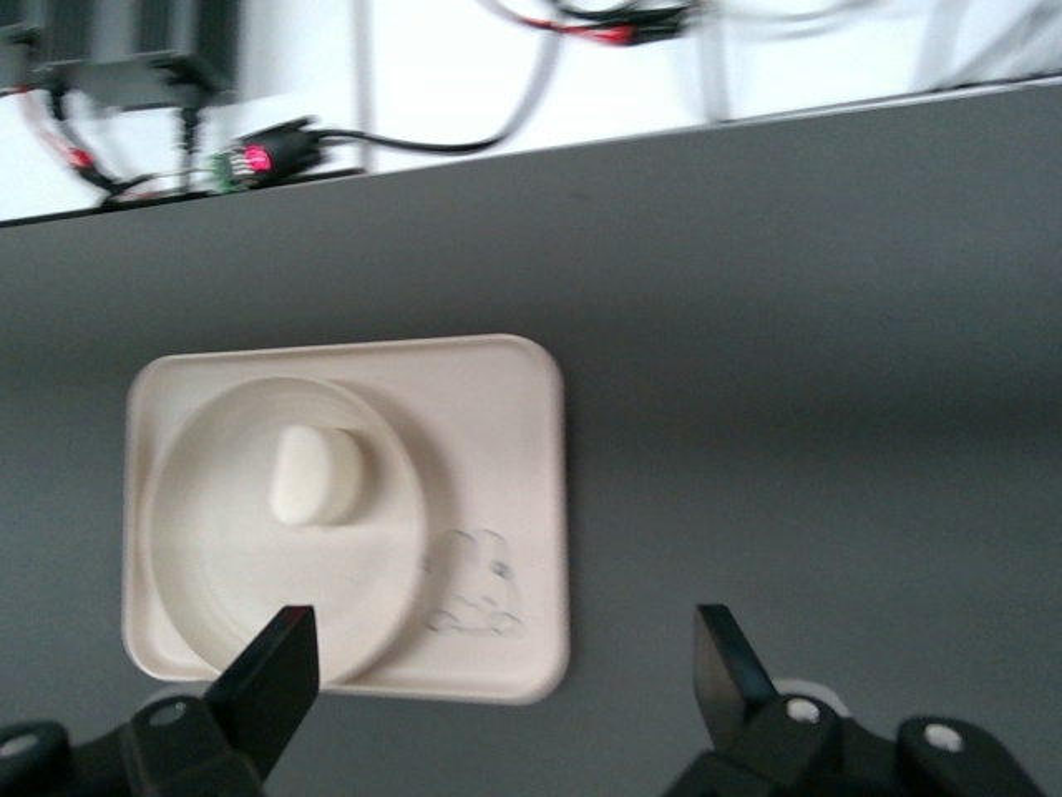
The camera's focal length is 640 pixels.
Q: Grasp planning: width of the tray, in inches?
A: Approx. 8.9 inches.
Q: Report the depth value at the tray. Report lengths in inches.
A: Approx. 15.8 inches.
Q: Depth to the plate, please. Report lengths in inches.
A: Approx. 17.3 inches.
Q: The bun — depth, in inches?
A: Approx. 16.8 inches.
